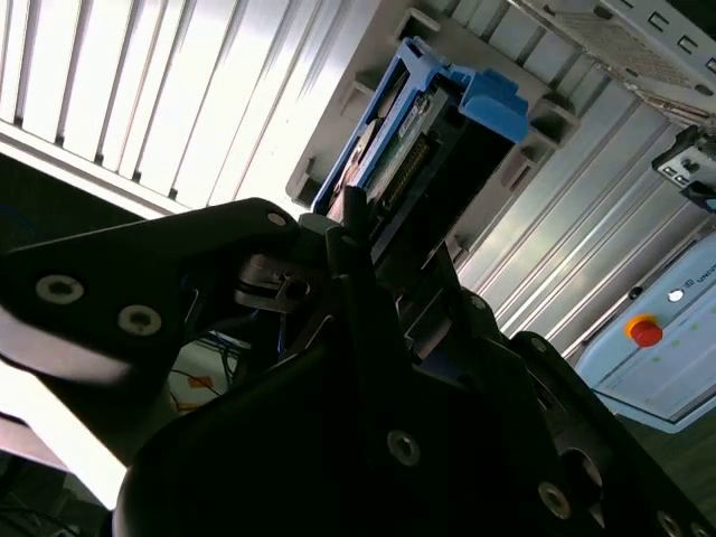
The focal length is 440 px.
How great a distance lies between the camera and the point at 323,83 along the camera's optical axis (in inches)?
16.21

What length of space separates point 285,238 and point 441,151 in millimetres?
51

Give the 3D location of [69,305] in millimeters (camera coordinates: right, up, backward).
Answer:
(-44, -6, -66)

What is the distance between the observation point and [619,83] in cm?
40.0

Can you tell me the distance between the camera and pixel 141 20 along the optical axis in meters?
0.39

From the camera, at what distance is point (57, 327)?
6.3 cm

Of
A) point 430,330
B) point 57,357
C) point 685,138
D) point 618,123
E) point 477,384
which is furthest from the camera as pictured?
point 618,123

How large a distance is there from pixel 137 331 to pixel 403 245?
8.5 centimetres

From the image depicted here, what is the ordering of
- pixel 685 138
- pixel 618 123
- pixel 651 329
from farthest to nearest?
pixel 651 329
pixel 618 123
pixel 685 138

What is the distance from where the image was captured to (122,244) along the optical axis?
0.08 metres

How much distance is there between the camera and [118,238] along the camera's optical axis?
0.271 ft

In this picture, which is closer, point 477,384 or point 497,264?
point 477,384

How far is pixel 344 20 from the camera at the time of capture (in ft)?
1.26

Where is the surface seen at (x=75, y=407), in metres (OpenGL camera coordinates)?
(-0.042, -0.021, -0.065)

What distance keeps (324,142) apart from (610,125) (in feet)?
0.91

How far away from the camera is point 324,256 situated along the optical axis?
115 millimetres

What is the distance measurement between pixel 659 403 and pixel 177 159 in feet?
2.19

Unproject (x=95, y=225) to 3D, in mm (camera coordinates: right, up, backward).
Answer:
(-840, 131, -1411)

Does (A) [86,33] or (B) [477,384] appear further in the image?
(A) [86,33]

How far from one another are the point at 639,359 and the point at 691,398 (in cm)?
12.7

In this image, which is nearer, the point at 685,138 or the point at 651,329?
the point at 685,138

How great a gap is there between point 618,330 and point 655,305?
1.82 inches

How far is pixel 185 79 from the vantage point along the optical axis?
41.3 cm
